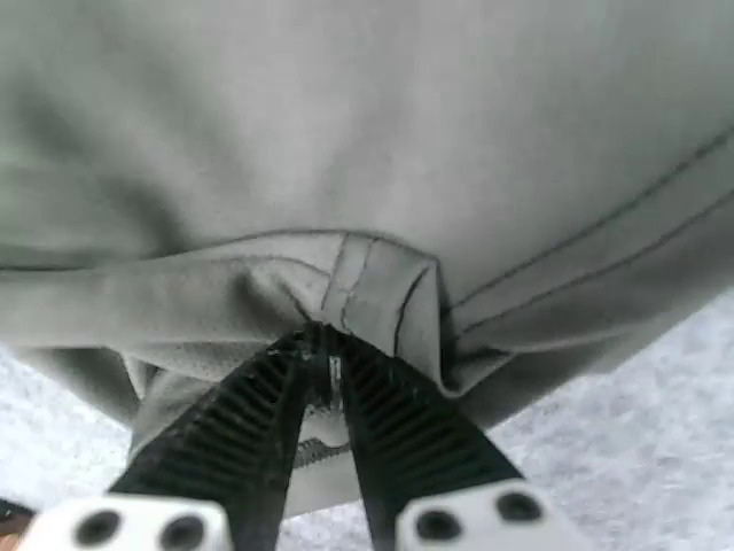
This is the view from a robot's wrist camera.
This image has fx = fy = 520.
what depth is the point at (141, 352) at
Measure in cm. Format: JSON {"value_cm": 14.1}
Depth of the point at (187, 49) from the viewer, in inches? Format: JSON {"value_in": 3.9}
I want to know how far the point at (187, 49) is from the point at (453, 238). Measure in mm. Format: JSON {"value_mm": 66}
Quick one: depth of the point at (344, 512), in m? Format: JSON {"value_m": 0.223}
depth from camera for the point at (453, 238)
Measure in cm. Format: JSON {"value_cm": 11.6}
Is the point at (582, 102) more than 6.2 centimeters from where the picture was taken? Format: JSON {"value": true}
